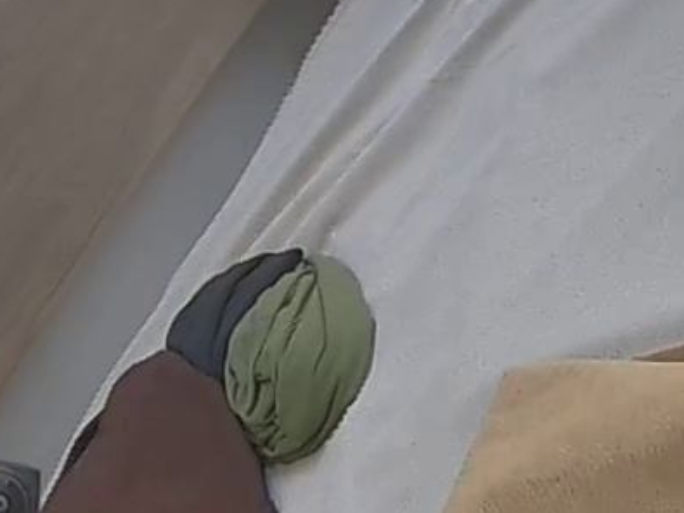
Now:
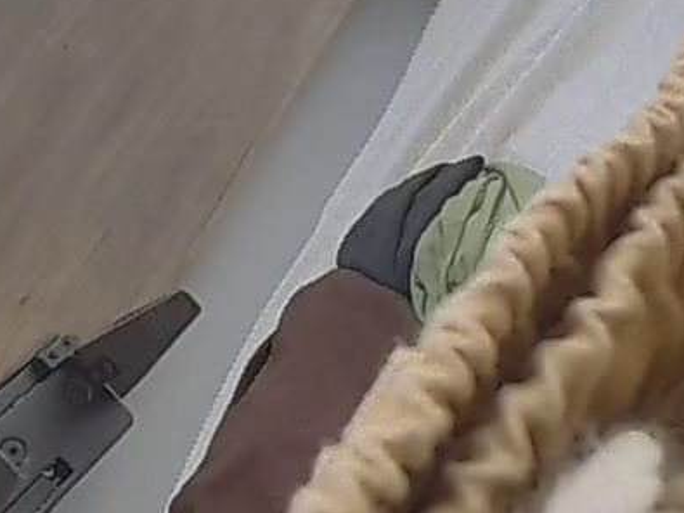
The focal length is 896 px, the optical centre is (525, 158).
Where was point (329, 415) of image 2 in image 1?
[141, 499]
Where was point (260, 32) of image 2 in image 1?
[118, 102]
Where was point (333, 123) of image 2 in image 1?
[185, 196]
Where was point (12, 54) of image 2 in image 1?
out of view
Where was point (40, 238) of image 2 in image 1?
out of view
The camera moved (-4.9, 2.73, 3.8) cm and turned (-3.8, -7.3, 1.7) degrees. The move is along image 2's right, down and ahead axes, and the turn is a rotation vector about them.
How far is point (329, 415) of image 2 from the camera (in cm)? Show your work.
Match in image 1: (141, 499)
Lens distortion: too large to triangulate
Estimated depth ~ 51.1 cm
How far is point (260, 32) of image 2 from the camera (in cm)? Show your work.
Match in image 1: (118, 102)
Lens distortion: too large to triangulate
Estimated depth ~ 111.1 cm
